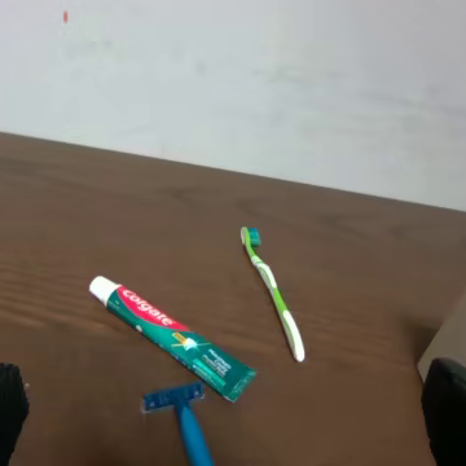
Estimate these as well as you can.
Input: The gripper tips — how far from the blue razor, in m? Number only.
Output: 0.17
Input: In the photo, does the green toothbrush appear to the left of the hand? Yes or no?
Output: no
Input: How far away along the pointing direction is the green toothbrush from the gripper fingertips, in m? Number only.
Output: 0.25
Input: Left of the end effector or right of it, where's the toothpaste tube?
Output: left
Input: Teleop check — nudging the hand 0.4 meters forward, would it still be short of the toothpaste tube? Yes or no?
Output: no
